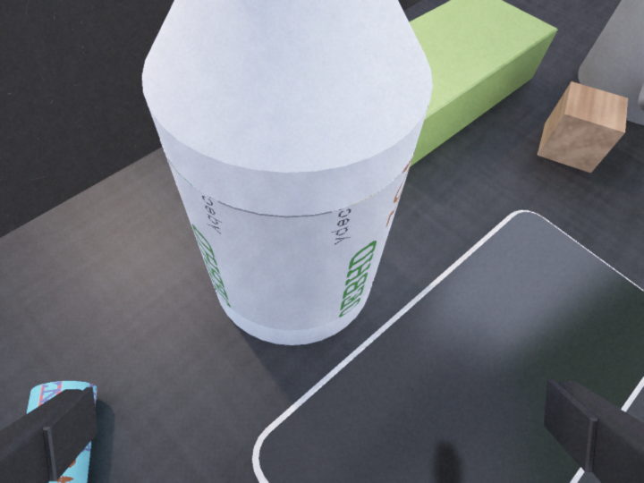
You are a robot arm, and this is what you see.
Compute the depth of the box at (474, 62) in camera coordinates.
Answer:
Looks like 20.6 centimetres.
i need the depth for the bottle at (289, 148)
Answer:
Approximately 7.7 centimetres.
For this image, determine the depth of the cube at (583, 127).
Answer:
It's about 19.7 centimetres away.
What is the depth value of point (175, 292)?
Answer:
16.7 centimetres from the camera.
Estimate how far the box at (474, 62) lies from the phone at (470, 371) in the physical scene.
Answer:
My estimate is 14.6 centimetres.
